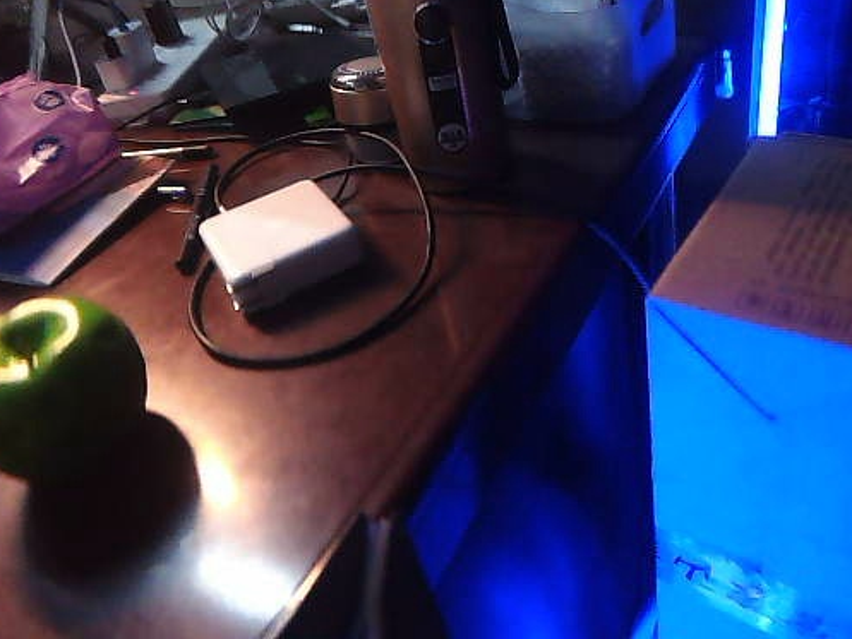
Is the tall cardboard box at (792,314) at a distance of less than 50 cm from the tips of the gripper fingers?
Yes
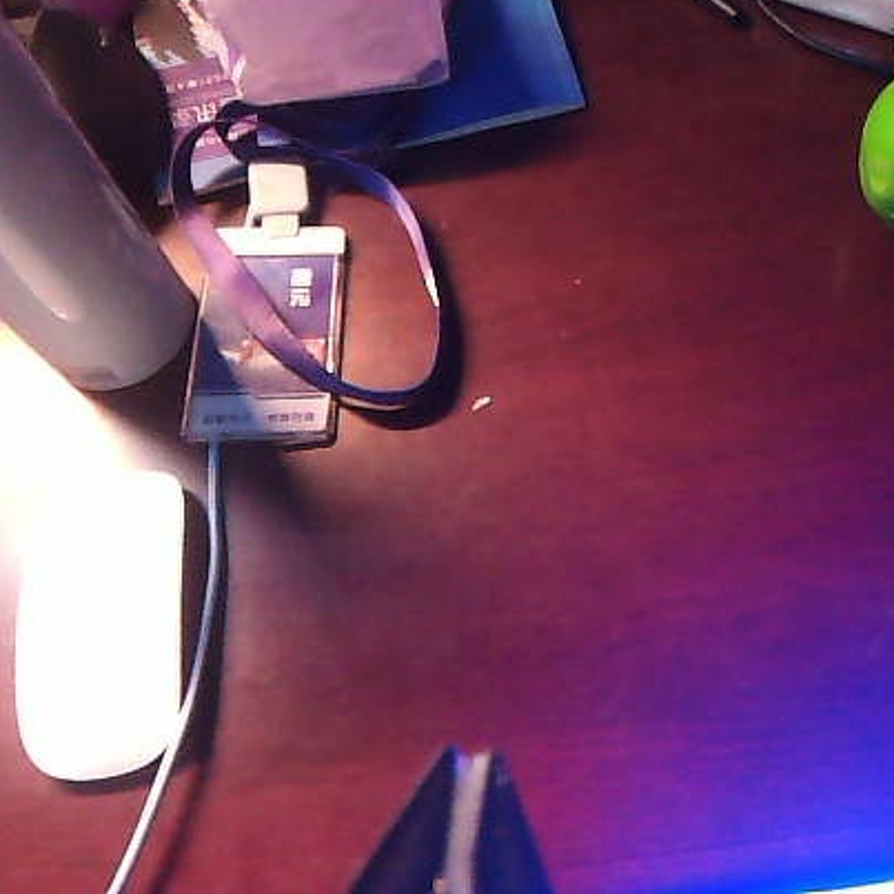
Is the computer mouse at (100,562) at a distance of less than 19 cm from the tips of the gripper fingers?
No
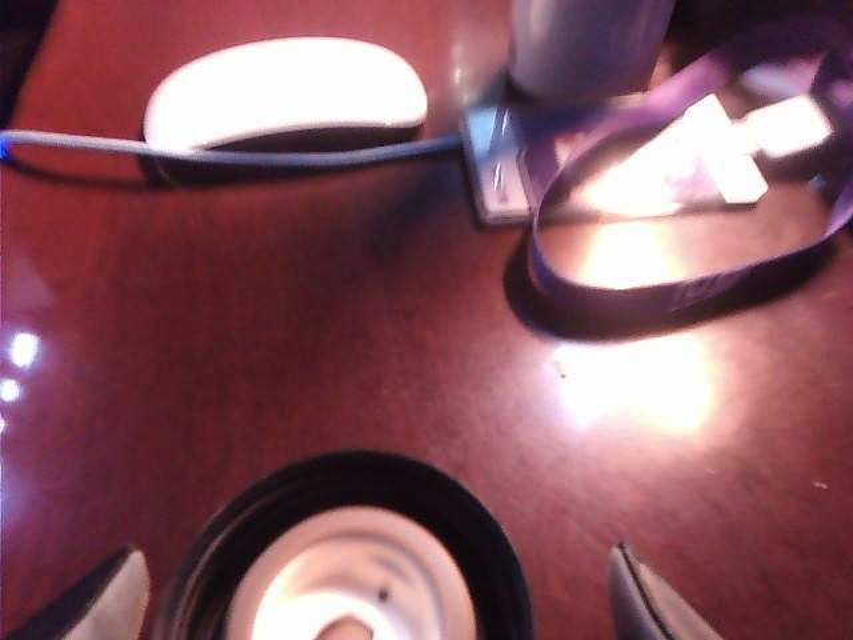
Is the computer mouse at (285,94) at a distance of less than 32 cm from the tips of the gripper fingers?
Yes
